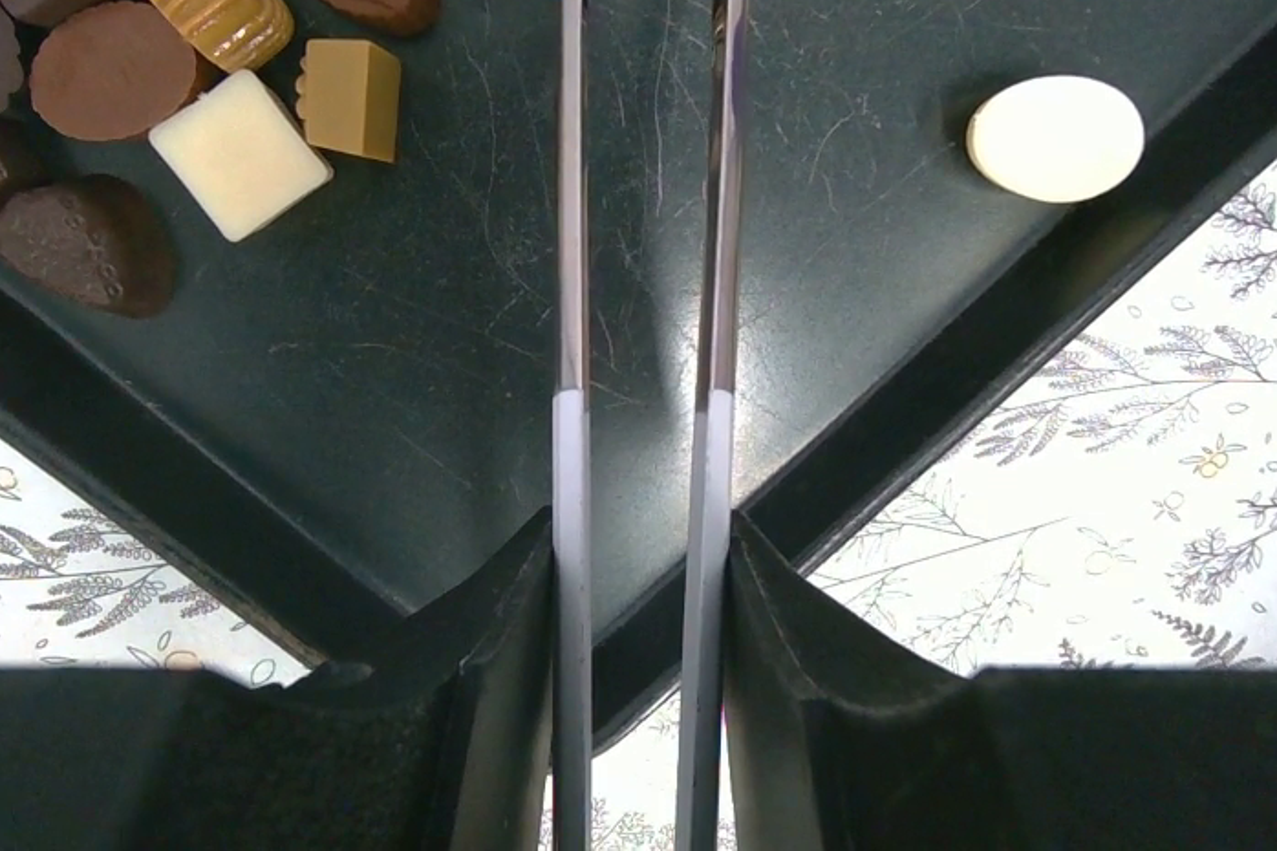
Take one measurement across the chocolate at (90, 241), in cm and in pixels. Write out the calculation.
Actual span ≈ 3.0 cm
Opposite edges: (69, 297), (115, 177)
Span in the image = √((115 − 69)² + (297 − 177)²) = 129 px
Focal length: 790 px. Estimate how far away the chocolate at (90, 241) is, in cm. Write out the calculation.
Distance from the camera = focal length × actual span / span in the image = 790 × 3.0 / 129 = 18.4 cm
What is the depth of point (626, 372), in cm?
20.5
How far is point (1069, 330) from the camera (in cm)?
18.7
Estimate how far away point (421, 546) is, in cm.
21.3
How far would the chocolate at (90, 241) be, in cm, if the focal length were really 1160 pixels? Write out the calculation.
Distance from the camera = focal length × actual span / span in the image = 1160 × 3.0 / 129 = 27.0 cm
